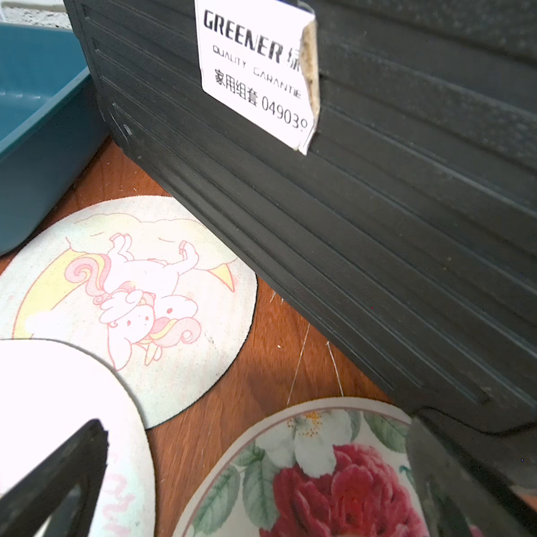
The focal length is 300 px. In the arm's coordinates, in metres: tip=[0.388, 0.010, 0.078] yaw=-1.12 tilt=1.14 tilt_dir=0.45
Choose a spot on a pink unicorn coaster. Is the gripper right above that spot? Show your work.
Pink unicorn coaster: at (128, 284)
Spot straight below the gripper: (260, 467)
Offset right in the picture ≈ -0.092 m
Offset up in the picture ≈ 0.100 m
Picture right, in the arm's axes = (cos(yaw), sin(yaw)) = (cos(-1.12), sin(-1.12)) = (0.436, -0.900)
Picture up, in the arm's axes = (-sin(yaw), cos(yaw)) = (0.900, 0.436)
Move = offset right * picture right + offset up * picture up = -0.092 * (0.436, -0.900) + 0.100 * (0.900, 0.436) = (0.050, 0.126) m
Target = tip + move = (0.388, 0.010) + (0.050, 0.126) = (0.438, 0.136) m
Distance to move = sqrt(0.050^2 + 0.126^2) = 0.136 m
Lined up (within 0.02 m)? 0.136 >= 0.02, so no
